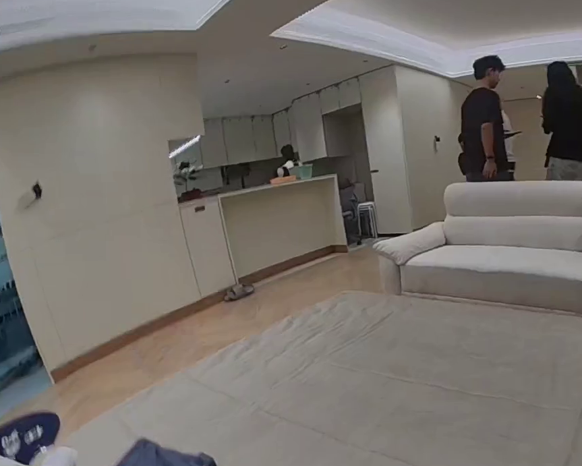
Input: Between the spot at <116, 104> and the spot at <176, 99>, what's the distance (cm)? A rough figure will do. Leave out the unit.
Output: 57
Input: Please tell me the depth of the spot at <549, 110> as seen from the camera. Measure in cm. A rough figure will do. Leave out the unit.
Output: 229
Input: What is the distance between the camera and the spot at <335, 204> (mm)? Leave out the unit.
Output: 4797
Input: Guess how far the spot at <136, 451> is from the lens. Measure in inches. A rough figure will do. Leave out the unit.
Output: 24
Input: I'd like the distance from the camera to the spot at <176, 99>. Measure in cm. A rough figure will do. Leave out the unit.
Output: 344
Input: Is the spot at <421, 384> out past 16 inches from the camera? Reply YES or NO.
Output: YES.
